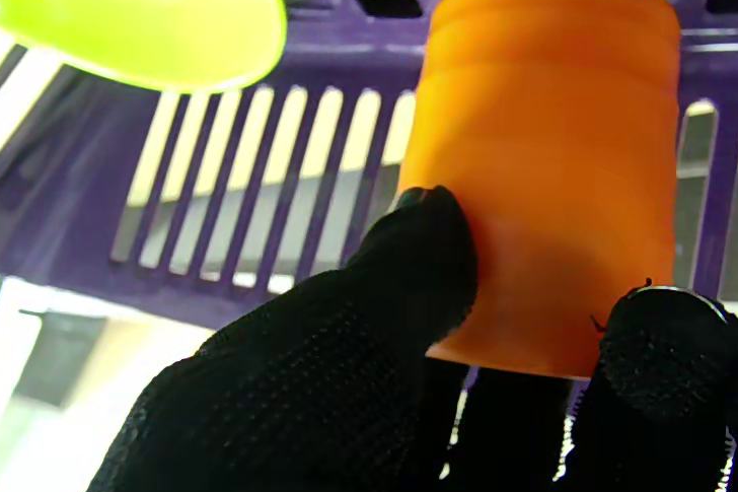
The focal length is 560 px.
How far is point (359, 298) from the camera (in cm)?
8.2
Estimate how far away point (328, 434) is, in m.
0.07
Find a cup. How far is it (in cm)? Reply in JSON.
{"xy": [550, 160], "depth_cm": 11.8}
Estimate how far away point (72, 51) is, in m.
0.22
